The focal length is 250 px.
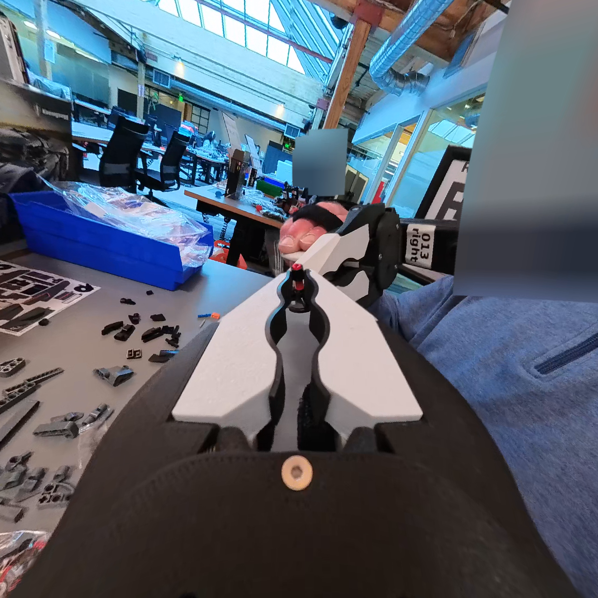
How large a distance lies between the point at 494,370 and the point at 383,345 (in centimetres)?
24.4

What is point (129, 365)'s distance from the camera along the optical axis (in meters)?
0.331

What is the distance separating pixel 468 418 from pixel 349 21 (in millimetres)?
4713

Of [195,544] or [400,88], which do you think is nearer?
[195,544]

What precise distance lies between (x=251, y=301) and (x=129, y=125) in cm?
257.2

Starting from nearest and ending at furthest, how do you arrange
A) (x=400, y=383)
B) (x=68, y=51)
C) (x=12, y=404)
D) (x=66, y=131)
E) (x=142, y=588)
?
(x=142, y=588), (x=400, y=383), (x=12, y=404), (x=66, y=131), (x=68, y=51)

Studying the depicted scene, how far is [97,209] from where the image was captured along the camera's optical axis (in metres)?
0.475

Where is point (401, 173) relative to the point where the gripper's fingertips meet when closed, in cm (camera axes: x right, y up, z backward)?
(160.3, 195.4, -377.9)

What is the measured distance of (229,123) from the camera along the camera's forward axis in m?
1.971

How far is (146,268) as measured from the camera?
0.485 m

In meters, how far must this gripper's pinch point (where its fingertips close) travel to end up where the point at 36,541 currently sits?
0.266

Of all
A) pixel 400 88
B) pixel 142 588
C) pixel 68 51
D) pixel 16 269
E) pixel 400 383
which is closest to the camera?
pixel 142 588

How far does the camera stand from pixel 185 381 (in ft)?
0.236

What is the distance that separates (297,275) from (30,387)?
319 millimetres

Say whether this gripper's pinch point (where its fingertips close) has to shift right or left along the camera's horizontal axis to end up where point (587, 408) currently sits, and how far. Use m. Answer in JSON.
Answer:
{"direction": "right", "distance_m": 0.215}

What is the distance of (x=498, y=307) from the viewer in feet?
0.956

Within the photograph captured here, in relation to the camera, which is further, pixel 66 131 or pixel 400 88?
pixel 400 88

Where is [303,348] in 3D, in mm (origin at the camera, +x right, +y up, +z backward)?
(9, -98, -491)

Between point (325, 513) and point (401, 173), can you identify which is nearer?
point (325, 513)

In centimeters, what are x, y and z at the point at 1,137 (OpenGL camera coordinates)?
(-48.8, 26.5, -41.1)

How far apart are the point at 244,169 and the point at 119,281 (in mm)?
1632

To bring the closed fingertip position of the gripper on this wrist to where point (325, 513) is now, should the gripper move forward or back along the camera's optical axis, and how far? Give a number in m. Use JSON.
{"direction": "back", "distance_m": 0.108}

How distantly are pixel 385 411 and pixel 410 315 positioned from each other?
1.387ft

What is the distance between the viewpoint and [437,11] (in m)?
2.201

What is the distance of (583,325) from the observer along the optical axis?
219 millimetres

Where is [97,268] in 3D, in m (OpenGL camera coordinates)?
(-0.393, 0.058, -0.488)

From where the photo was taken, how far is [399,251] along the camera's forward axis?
0.837ft
